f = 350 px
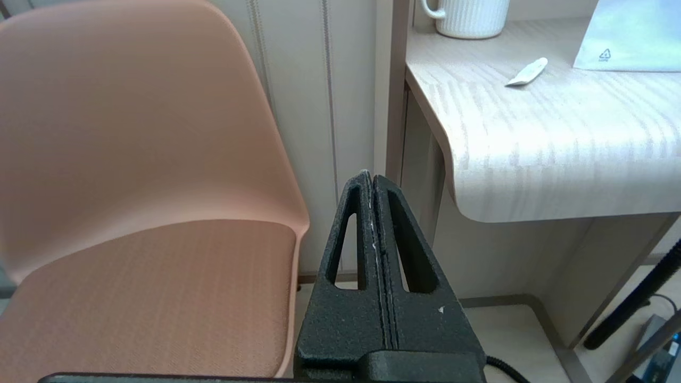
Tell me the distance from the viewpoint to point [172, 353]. 442 mm
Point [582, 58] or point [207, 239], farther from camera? Point [207, 239]
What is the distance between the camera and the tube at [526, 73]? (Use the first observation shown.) 339 mm
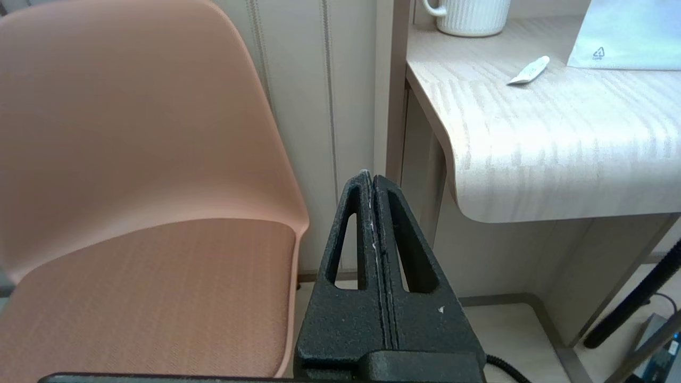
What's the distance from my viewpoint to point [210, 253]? 552 mm
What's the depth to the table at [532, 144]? 232 mm
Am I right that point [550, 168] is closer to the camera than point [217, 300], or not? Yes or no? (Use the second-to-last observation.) Yes
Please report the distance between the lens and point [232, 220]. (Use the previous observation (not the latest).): 614 mm
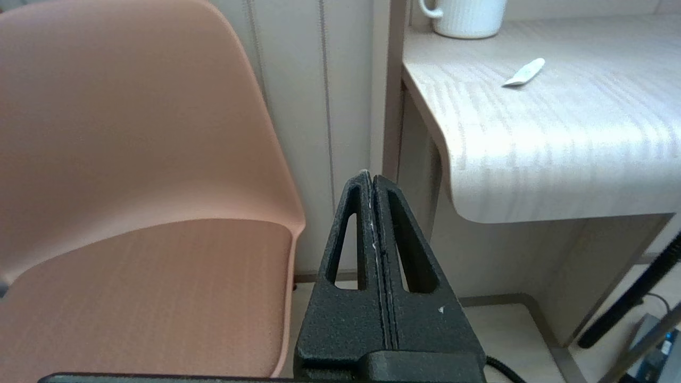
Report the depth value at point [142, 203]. 599 mm
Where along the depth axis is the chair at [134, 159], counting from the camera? 557 mm
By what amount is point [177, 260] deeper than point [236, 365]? 112 mm
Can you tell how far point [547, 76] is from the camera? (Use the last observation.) 341 mm
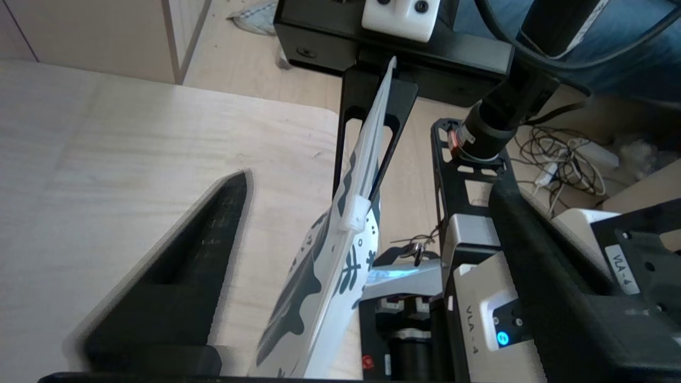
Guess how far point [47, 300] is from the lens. 237 mm
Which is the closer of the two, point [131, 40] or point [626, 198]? Point [131, 40]
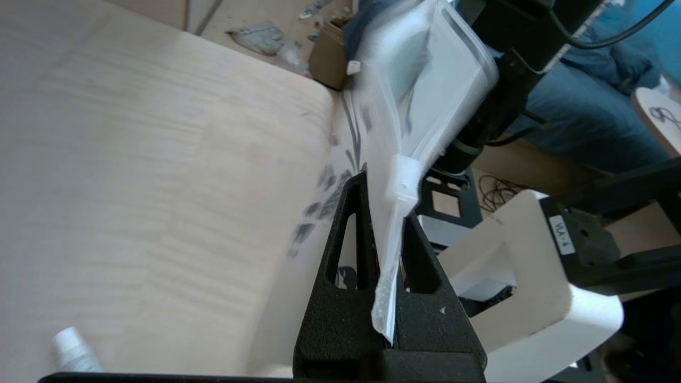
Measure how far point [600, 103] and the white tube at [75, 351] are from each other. 1825 mm
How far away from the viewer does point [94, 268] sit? 218 mm
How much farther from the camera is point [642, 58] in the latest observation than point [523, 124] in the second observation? 1377 mm
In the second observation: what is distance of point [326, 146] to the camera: 665 mm
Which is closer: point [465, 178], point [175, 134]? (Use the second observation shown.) Point [465, 178]
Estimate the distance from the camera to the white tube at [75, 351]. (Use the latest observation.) 185 mm
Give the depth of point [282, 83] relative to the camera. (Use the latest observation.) 410 mm
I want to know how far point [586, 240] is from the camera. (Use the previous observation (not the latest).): 304 mm
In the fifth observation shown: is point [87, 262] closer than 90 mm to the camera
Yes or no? No
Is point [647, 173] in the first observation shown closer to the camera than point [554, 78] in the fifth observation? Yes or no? Yes
